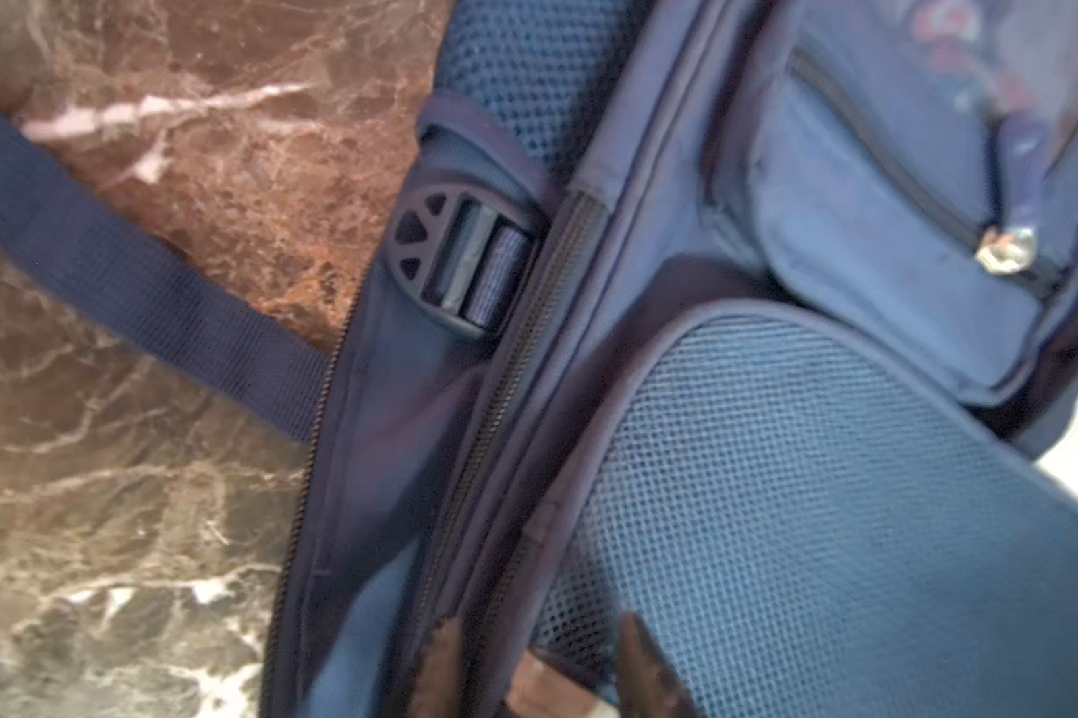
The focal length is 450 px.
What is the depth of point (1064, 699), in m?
0.15
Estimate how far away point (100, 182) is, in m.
0.13
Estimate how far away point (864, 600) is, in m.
0.13
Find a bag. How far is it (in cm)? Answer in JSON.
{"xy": [685, 326], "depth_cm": 10.8}
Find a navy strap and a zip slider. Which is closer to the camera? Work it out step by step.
Navy strap: at (82, 238), depth ≈ 12.4 cm
Zip slider: at (1008, 245), depth ≈ 14.6 cm
Compare the depths: 12.4 < 14.6
Closer: navy strap
